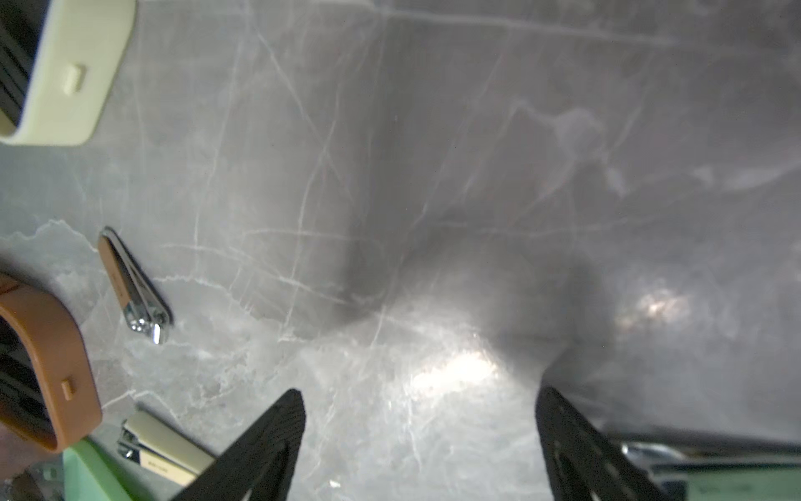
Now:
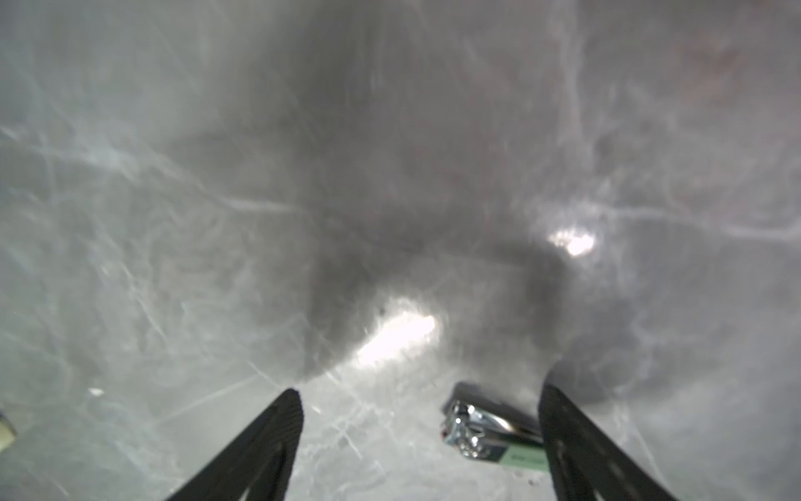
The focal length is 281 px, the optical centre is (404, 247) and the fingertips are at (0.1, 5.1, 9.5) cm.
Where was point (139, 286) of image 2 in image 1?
[416, 423]
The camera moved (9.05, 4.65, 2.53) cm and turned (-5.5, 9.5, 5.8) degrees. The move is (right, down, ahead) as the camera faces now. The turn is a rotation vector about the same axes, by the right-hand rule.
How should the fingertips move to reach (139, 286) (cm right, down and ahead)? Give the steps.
In image 1: (416, 423)
Lens distortion: small
Corrected for the turn = (416, 423) rotated by (5.5, -9.5, -5.8) degrees = (385, 388)
Disparity in x = 385 - 139 = 246 px
Pixels from centre = 385 - 404 = -19 px
Depth = (focal length * move right - pixels from centre * move ahead) / disparity = (281 * 9.05 - (-19) * 2.53) / 246 = (2543.05 - (-48.07)) / 246 = 2591.12 / 246 = 10.5 cm
Right of the camera = (x - centre x) * depth / focal length = (139 - 404) * 10.5 / 281 = -9.9 cm
Down from the camera = (y - centre y) * depth / focal length = (286 - 247) * 10.5 / 281 = 1.5 cm
Offset = (right, down, depth) - fingertips = (-9.9, 1.5, 10.5) - (0.1, 5.1, 9.5) = (-10.0, -3.6, 1.0) cm
Between the fingers? no
